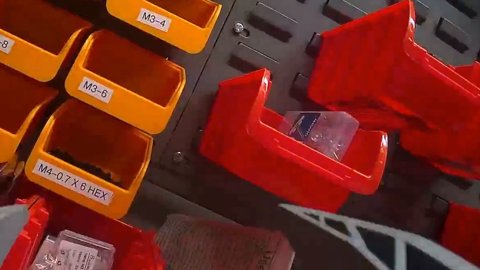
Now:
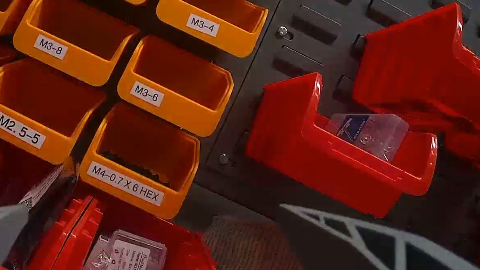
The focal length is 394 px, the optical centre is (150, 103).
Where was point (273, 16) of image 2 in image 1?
[229, 12]
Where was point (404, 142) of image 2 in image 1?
[353, 140]
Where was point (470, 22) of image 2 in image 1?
[427, 21]
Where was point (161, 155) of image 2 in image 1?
[111, 153]
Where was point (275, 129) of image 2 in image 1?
[226, 126]
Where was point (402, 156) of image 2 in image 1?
[351, 154]
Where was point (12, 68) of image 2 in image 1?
out of view
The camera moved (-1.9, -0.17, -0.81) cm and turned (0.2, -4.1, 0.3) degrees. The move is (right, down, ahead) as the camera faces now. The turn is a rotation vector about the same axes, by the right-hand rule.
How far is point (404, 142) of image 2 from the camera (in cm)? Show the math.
Match in image 1: (353, 140)
Lens distortion: too large to triangulate
Depth by eye ≈ 28.4 cm
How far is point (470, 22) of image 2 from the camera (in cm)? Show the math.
Match in image 1: (427, 21)
Lens distortion: too large to triangulate
Depth by eye ≈ 42.8 cm
